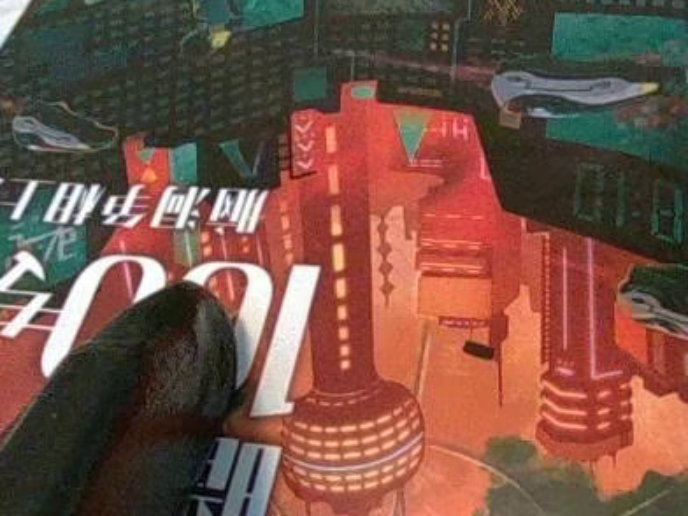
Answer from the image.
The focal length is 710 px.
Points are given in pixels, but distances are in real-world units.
| dist the point at 295,293 to the point at 594,467 | 4.8 cm |
| farthest of the point at 50,132 and the point at 114,473 | the point at 50,132 |
| depth at the point at 408,501 | 8.7 cm |
| the point at 295,293 or the point at 594,467 in front | the point at 594,467 |
| real distance the point at 50,132 to the point at 430,408 | 8.8 cm |
| range to the point at 450,72 | 11.9 cm |
| distance the point at 450,72 to the point at 408,501 | 6.9 cm |
